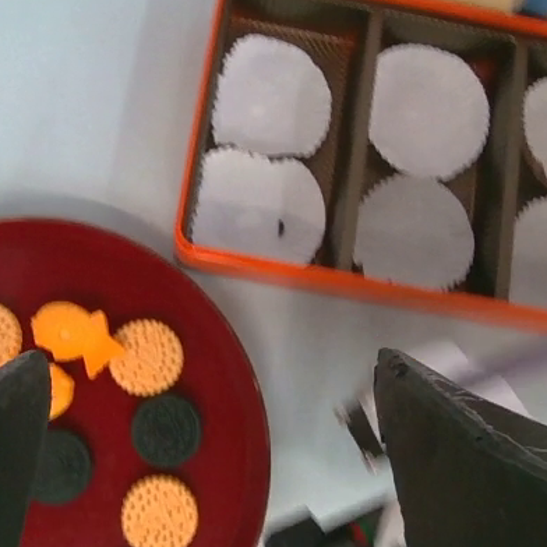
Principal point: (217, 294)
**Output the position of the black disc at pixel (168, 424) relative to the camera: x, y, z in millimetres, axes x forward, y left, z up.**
(377, 32, -82)

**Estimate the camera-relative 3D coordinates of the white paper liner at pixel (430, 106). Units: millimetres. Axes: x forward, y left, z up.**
(437, -155, 137)

